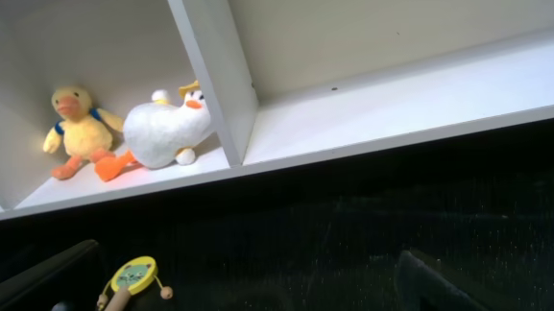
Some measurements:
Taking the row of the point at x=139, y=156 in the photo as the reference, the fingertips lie below it.
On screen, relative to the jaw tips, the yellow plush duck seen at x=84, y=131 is higher.
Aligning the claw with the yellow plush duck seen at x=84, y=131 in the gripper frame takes 248 mm left and 111 mm down.
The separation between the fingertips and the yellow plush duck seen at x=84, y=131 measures 426 mm.
